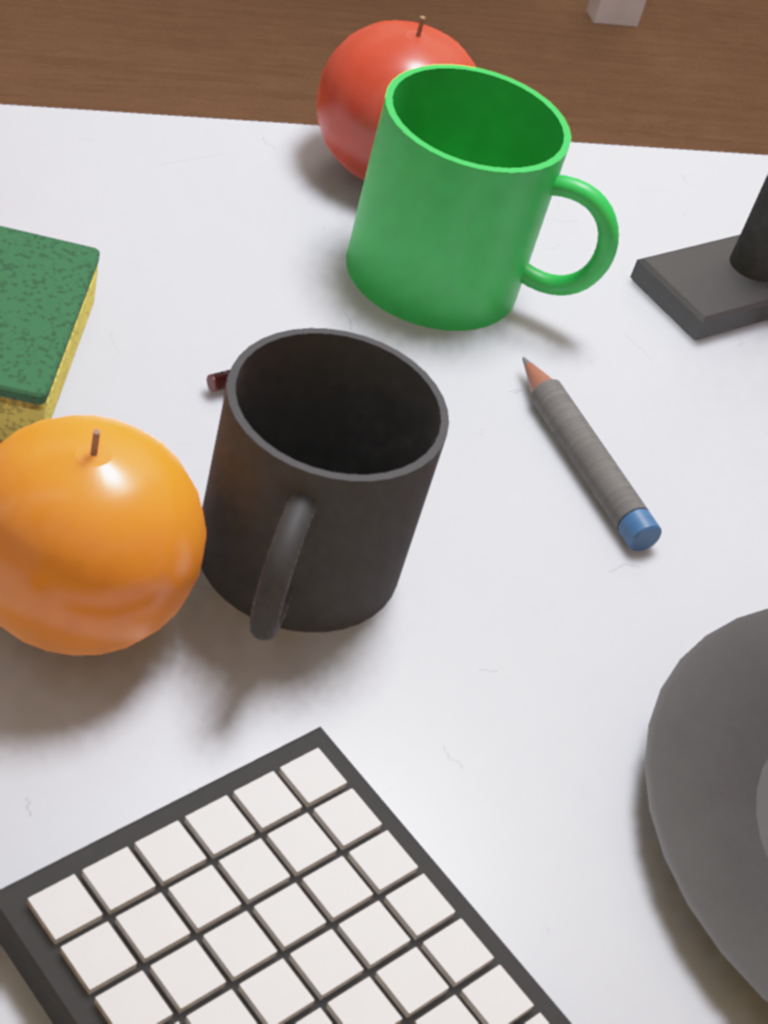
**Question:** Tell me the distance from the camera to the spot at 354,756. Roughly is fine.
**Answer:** 57 cm

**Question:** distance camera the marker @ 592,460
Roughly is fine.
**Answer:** 69 cm

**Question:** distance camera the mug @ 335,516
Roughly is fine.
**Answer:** 56 cm

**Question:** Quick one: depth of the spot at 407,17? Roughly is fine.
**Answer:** 246 cm

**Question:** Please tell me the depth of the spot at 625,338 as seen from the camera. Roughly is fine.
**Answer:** 78 cm

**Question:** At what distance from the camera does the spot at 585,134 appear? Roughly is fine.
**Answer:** 233 cm

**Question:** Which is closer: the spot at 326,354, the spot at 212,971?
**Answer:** The spot at 212,971

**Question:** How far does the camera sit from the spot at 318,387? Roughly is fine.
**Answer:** 62 cm

